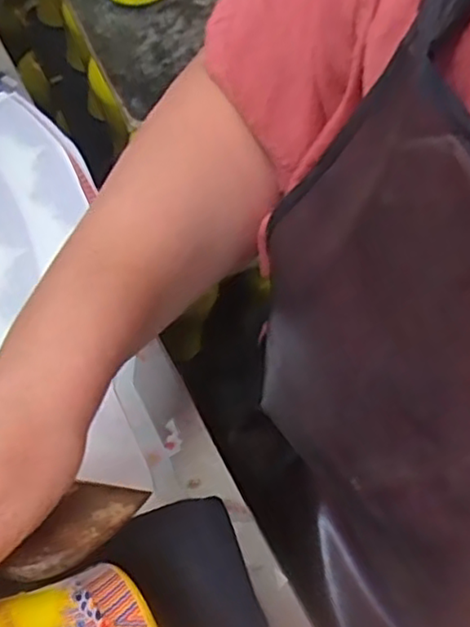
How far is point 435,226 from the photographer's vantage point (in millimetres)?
210

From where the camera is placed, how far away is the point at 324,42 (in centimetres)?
28.5

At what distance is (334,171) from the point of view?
267 millimetres

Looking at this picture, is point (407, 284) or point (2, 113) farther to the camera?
point (2, 113)

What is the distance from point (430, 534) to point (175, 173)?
19.9 cm

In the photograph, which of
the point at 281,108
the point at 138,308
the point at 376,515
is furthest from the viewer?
the point at 281,108

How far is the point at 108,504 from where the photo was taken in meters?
0.246

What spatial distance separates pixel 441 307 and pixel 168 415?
0.207 meters

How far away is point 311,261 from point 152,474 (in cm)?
16.2

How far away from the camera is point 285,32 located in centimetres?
30.7

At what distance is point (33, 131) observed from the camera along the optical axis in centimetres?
51.8

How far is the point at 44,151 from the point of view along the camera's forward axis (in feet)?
1.644

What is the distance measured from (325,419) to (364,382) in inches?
1.17

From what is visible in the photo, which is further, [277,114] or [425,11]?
[277,114]

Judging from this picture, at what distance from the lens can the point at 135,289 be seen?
29.1 cm

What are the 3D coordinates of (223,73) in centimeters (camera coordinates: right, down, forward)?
(-0.9, -11.2, 35.2)

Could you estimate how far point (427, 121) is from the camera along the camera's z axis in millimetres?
211

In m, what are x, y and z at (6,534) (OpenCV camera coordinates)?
(-0.080, 0.077, 0.212)

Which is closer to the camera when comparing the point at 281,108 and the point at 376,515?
the point at 376,515

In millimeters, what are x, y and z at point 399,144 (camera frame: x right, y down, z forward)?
(47, -47, 219)

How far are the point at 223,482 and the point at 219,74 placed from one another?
210 millimetres

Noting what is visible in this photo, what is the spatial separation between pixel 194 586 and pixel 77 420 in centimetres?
9.9

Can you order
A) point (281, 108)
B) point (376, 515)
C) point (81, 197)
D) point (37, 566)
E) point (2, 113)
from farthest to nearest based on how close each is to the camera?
1. point (2, 113)
2. point (81, 197)
3. point (281, 108)
4. point (376, 515)
5. point (37, 566)
